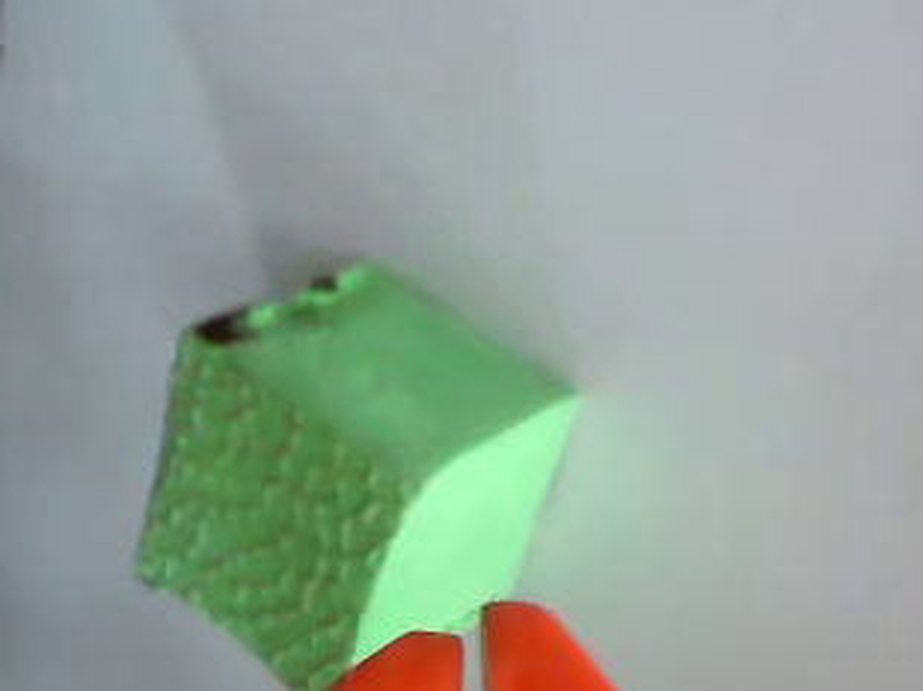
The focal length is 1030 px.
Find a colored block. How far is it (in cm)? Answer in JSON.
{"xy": [363, 452], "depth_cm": 10.0}
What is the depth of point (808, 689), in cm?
10.8
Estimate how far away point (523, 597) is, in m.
0.133
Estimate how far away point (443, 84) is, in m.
0.122
